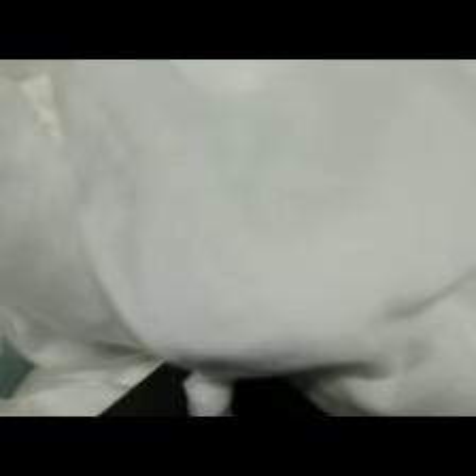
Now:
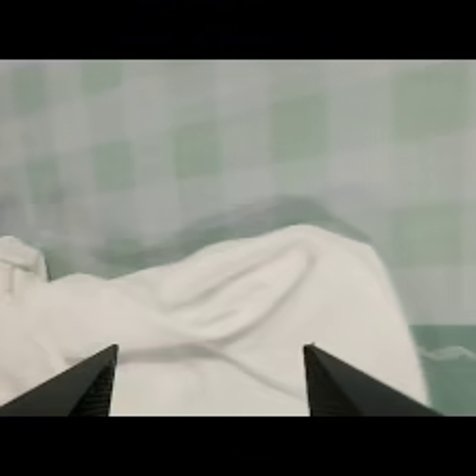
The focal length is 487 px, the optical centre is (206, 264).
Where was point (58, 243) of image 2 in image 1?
out of view
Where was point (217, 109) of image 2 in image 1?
out of view
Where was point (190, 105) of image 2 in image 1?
out of view
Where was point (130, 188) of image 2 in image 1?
out of view
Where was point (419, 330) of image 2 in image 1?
out of view
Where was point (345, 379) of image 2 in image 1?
on the gripper
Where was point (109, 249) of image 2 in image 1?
out of view
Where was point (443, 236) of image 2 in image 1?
out of view
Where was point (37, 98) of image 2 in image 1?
out of view
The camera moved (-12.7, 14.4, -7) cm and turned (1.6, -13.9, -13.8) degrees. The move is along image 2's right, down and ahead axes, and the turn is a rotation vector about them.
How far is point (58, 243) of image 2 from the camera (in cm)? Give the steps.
Same point in image 1: out of view, so can't triangulate
Depth ≈ 44.8 cm
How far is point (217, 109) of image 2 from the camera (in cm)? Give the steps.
Same point in image 1: out of view, so can't triangulate
Depth ≈ 34.8 cm
